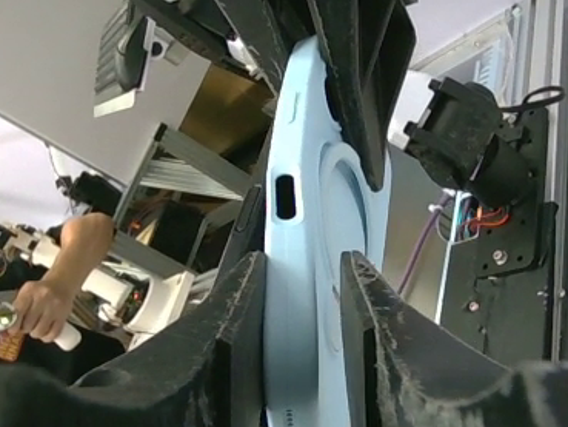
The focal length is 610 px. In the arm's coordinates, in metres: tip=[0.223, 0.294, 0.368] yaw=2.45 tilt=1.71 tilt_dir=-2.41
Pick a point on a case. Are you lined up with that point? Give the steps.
Case: at (317, 213)
Where the gripper would land if lowered straight down: below the picture
Offset right in the picture ≈ -0.004 m
Offset up in the picture ≈ 0.032 m
Picture right, in the arm's axes = (cos(yaw), sin(yaw)) = (cos(2.45), sin(2.45)) = (-0.770, 0.638)
Picture up, in the arm's axes = (-sin(yaw), cos(yaw)) = (-0.638, -0.770)
Move = offset right × picture right + offset up × picture up = -0.004 × (-0.770, 0.638) + 0.032 × (-0.638, -0.770) = (-0.017, -0.027) m
Goal = tip + move = (0.223, 0.294) + (-0.017, -0.027) = (0.206, 0.267) m
Length of the move = √((-0.017)² + (-0.027)²) = 0.032 m
Lined up (within 0.02 m)? 0.032 ≥ 0.02, so no
